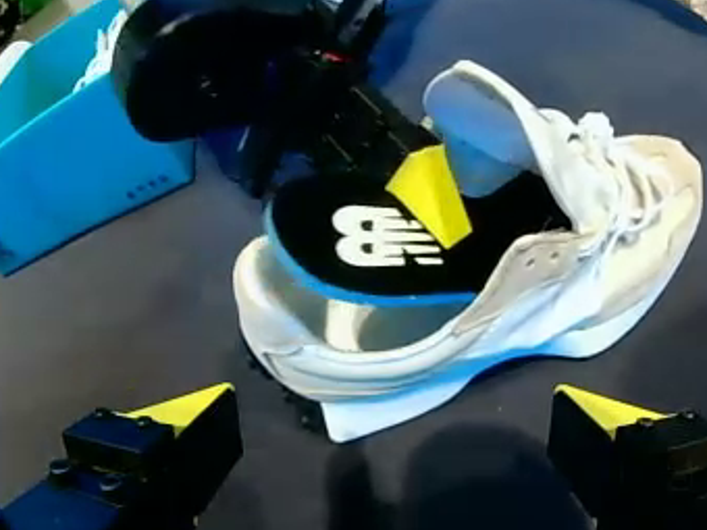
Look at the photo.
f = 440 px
In this photo, of the point at (221, 395) and the point at (699, 82), the one closer to the camera is the point at (221, 395).
Seen from the camera, of the point at (689, 80) and the point at (485, 121) the further one is the point at (689, 80).
The Euclidean distance from the point at (606, 194) to the point at (699, 82) measures 0.30 metres.
In terms of distance to the camera, between the point at (606, 194) and the point at (358, 483) the larger belongs to the point at (358, 483).
